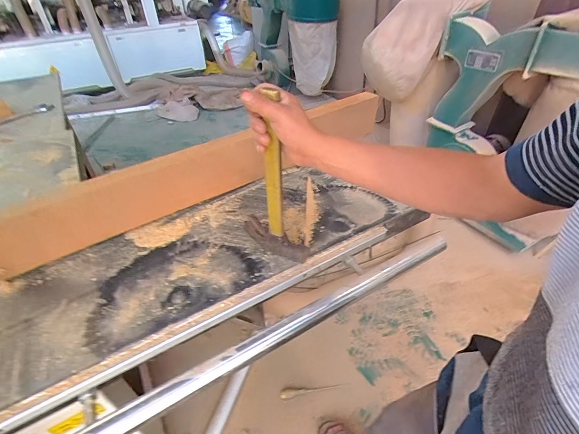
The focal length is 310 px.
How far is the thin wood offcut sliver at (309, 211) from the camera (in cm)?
74.6
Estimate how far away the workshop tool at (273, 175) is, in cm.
54.3
